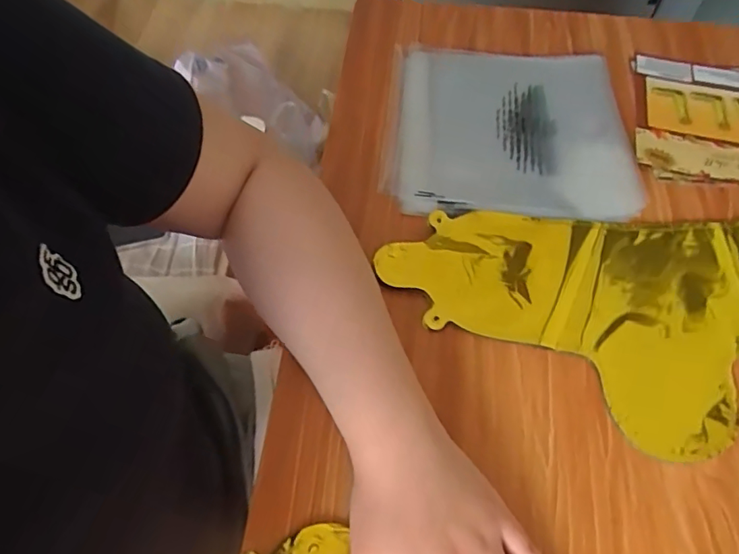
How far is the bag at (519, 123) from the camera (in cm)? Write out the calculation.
Edges: (395, 155), (637, 165)
True size ≈ 23.1 cm
Size in the image = sqrt((637 - 395)^2 + (165 - 155)^2) = 242 px
Focal length ≈ 510 px
Distance from the camera = focal length * true size / size in the image = 510 * 23.1 / 242 = 48.7 cm
